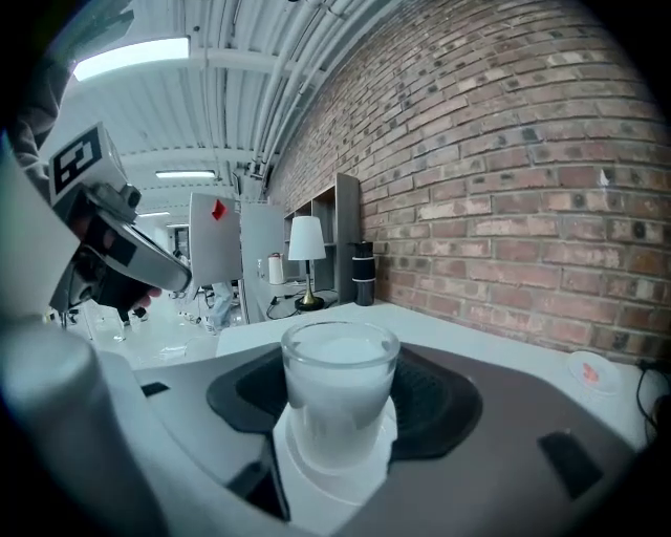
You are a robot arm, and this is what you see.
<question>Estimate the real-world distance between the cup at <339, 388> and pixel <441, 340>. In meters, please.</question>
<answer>0.406 meters.</answer>
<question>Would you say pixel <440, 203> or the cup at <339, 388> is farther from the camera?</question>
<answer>Pixel <440, 203>.</answer>
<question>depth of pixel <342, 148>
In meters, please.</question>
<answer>0.813 meters.</answer>
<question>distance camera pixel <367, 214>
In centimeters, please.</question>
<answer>70.5 centimeters.</answer>
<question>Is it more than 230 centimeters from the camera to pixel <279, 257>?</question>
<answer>No.</answer>
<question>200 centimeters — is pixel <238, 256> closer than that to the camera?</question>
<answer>Yes.</answer>
